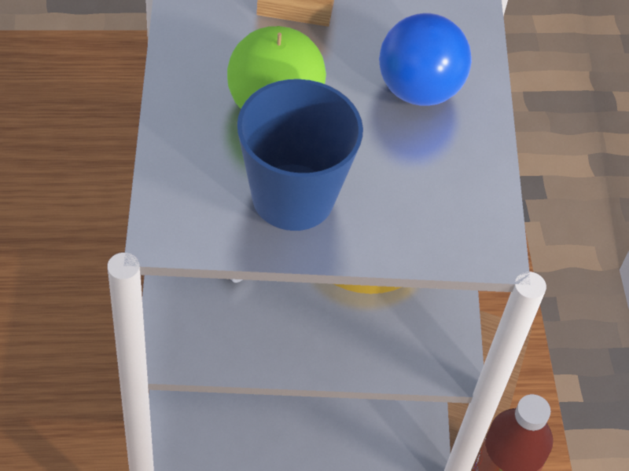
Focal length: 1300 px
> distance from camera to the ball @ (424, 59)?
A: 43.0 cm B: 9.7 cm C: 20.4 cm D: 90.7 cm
D
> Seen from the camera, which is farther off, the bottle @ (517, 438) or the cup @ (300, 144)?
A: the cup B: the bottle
B
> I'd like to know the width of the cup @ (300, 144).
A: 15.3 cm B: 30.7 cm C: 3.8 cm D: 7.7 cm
D
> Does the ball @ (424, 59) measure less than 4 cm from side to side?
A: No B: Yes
A
